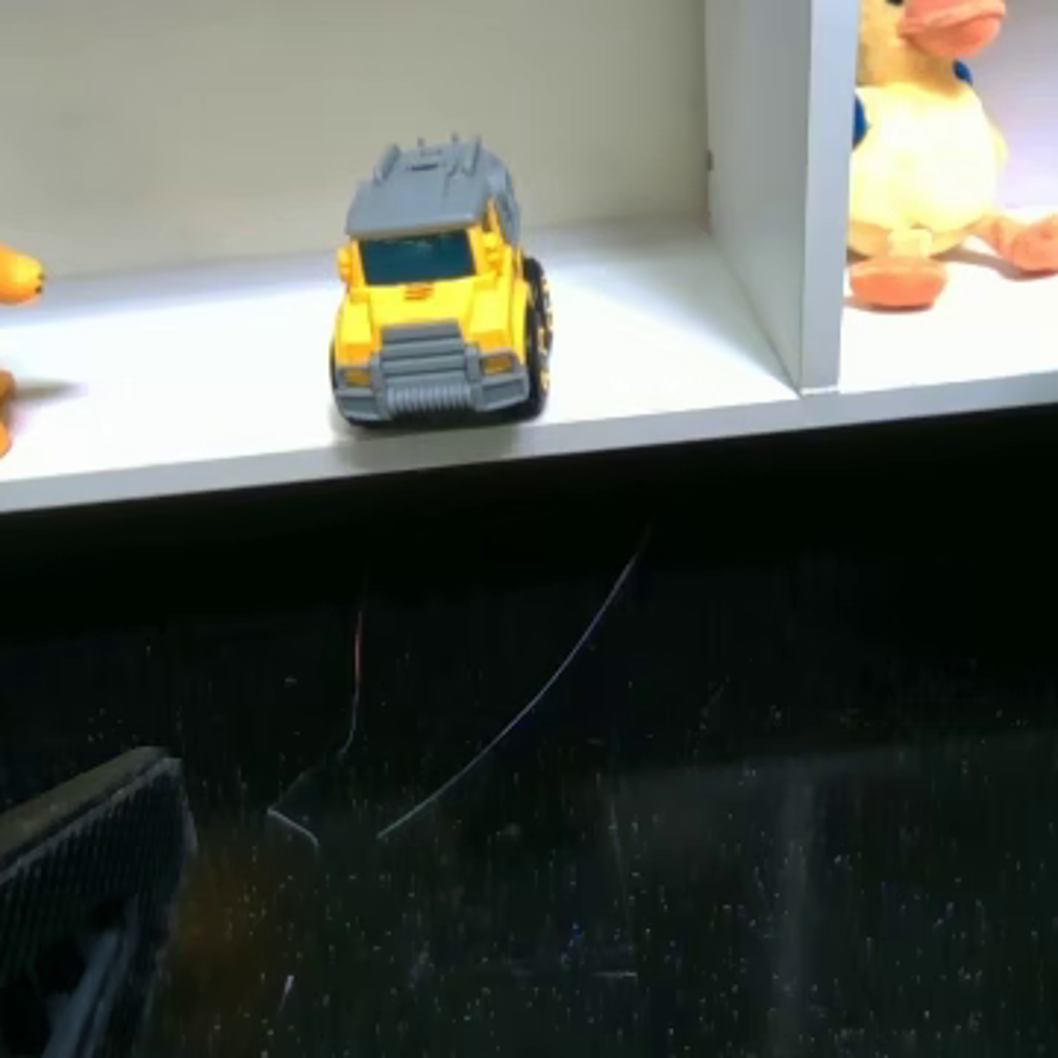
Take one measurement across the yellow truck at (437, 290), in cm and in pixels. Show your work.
Physical size ≈ 7.8 cm
Opposite edges: (429, 146), (445, 416)
Size in pixels = sqrt((445 - 429)^2 + (416 - 146)^2) = 270 px
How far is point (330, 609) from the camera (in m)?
0.38
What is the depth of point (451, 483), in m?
0.45
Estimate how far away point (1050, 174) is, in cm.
40.1
